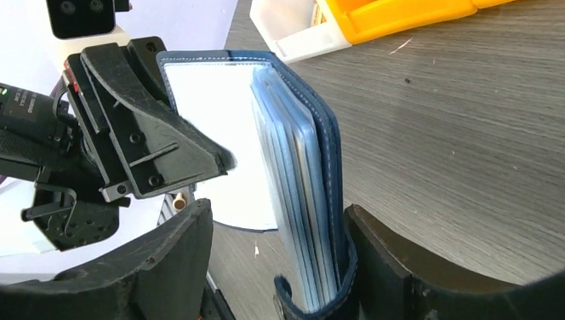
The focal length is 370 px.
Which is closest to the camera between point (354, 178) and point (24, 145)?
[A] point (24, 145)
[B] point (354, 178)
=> [A] point (24, 145)
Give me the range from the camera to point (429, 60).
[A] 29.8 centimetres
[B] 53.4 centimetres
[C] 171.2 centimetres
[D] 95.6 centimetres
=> [A] 29.8 centimetres
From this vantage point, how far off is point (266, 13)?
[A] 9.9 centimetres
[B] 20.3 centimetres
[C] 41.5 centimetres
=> [C] 41.5 centimetres
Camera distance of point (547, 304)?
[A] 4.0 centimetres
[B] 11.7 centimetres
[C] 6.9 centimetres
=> [A] 4.0 centimetres
